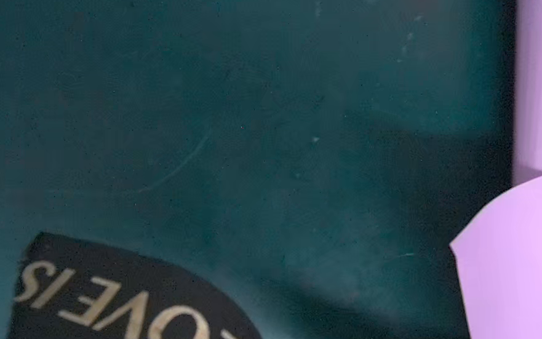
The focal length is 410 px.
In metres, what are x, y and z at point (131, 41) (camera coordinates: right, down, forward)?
(-0.048, -0.040, 0.154)

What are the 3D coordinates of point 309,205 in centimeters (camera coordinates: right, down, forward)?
(1.6, 1.4, 16.2)

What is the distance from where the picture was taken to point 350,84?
0.17 meters

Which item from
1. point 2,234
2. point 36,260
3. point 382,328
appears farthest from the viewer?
point 382,328

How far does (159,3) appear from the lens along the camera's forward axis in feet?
0.51

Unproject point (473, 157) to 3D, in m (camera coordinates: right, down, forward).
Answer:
(0.087, -0.004, 0.174)

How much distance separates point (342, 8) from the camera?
0.548ft

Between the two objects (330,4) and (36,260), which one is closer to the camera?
(36,260)

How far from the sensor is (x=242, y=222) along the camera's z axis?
0.518 ft

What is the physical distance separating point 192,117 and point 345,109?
5.9 centimetres

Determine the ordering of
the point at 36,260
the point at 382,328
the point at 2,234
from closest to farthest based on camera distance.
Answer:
the point at 36,260 → the point at 2,234 → the point at 382,328

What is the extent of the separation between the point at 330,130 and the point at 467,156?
0.06m

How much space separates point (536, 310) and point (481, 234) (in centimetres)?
4.1

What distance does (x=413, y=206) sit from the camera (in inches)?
6.65

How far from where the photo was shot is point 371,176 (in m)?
0.17

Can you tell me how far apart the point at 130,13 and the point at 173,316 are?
0.371 ft

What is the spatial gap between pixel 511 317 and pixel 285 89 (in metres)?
0.12

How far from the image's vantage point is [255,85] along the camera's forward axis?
6.32 inches

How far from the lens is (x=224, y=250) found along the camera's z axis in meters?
0.16

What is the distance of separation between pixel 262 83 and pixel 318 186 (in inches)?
1.65

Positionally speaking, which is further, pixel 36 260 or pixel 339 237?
pixel 339 237

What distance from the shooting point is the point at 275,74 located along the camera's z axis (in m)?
0.16

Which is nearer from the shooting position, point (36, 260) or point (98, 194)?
point (36, 260)
